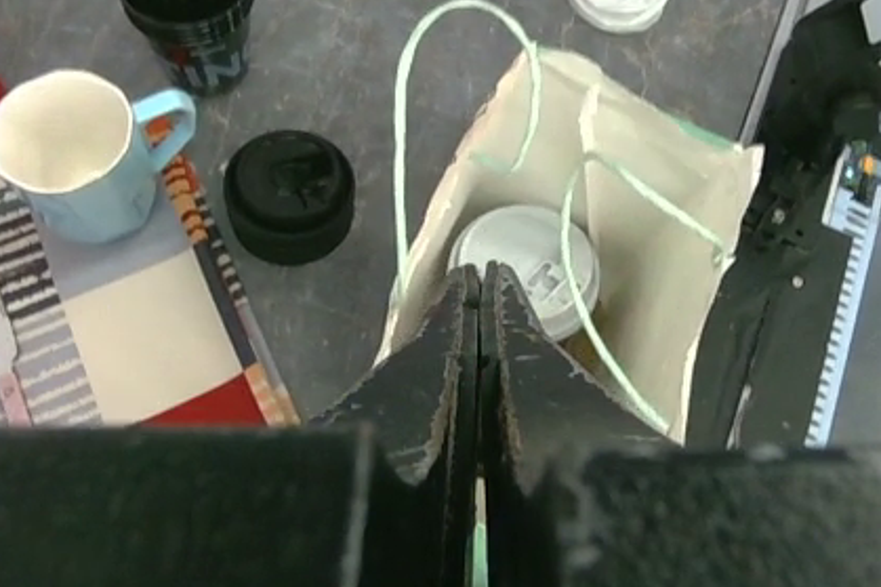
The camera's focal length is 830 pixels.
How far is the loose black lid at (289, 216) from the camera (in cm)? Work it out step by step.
Physical size: about 9.4 cm
Edge pixels: (289, 131), (289, 266)
Size in pixels = 266 - 131 = 135 px
Distance from the camera = focal length * physical size / size in pixels = 830 * 9.4 / 135 = 57.8 cm
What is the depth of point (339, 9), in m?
0.70
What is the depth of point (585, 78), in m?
0.38
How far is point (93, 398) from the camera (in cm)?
52.8
